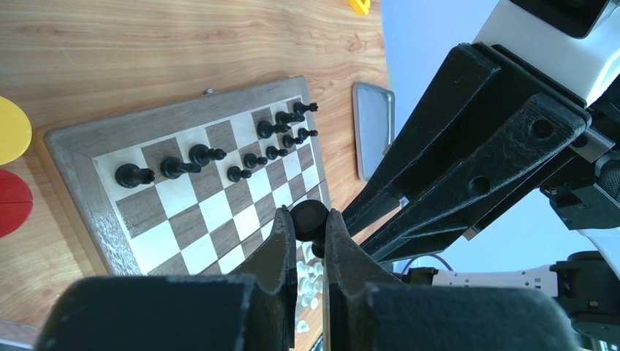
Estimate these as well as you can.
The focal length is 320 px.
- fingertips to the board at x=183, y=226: 0.16 m
